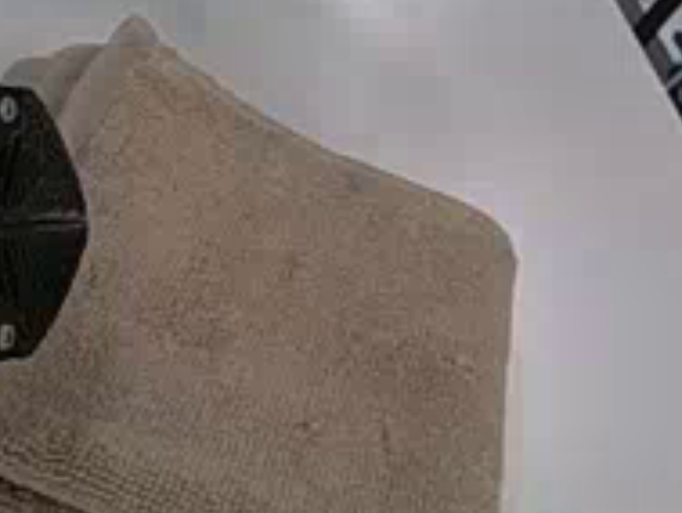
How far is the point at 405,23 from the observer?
0.472m

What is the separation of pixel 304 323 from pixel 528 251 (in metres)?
0.165

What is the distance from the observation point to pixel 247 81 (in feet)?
1.211

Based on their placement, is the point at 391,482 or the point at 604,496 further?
the point at 604,496

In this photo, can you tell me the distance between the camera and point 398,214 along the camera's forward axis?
30.1cm

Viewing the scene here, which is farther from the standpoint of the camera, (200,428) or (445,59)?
(445,59)

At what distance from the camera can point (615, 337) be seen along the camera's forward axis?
0.370 m

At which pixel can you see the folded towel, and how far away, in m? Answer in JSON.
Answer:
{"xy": [294, 330], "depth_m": 0.253}

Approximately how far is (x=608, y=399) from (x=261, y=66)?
22.2 centimetres

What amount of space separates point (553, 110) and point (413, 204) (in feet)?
0.712

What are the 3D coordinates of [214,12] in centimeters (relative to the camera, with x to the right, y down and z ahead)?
(-6.4, -12.4, 39.2)

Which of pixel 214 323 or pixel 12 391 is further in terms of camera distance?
pixel 214 323

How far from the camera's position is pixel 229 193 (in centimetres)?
28.1

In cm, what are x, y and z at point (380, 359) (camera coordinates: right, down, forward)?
(1.3, 3.3, 25.5)

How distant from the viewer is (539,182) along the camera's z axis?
1.393 feet

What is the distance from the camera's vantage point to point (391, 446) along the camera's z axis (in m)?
0.235

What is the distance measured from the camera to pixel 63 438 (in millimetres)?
199

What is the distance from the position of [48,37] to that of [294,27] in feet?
0.444
